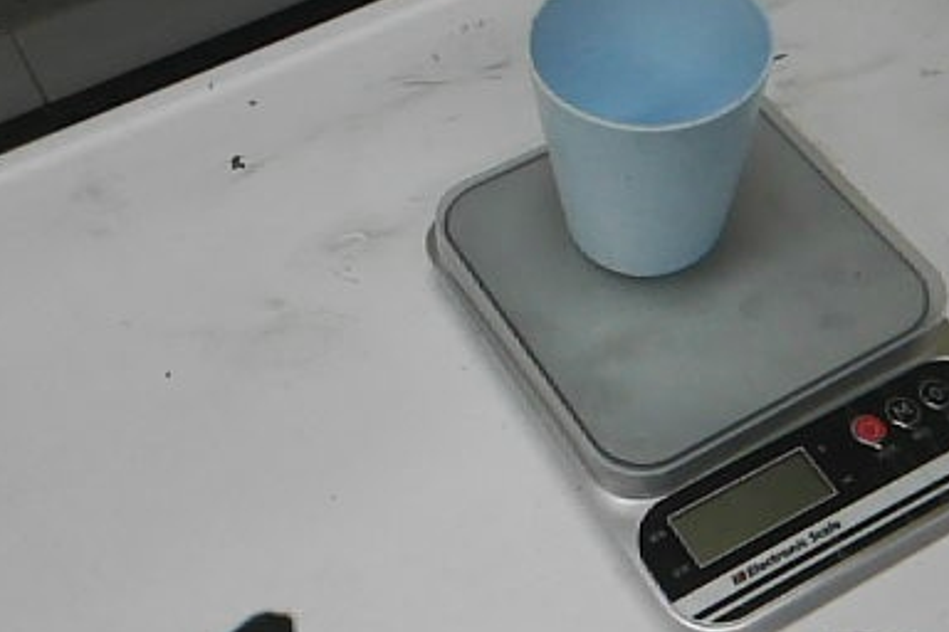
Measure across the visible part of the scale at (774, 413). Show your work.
Physical size ≈ 14.3 cm
Edges: (566, 448), (895, 233)
Apparent size = √((895 − 566)² + (448 − 233)²) = 393 px
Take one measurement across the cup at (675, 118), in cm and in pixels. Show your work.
Physical size ≈ 6.4 cm
Edges: (542, 118), (754, 118)
Apparent size = 754 − 542 = 212 px
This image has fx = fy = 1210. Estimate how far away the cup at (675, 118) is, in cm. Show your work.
Distance from the camera = focal length × physical size ÷ apparent size = 1210 × 6.4 ÷ 212 = 36.5 cm
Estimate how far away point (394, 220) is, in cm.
49.3
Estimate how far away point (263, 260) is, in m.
0.484
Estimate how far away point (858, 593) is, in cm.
40.0
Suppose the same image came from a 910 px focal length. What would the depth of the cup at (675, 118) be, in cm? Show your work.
Distance from the camera = focal length × physical size ÷ apparent size = 910 × 6.4 ÷ 212 = 27.5 cm
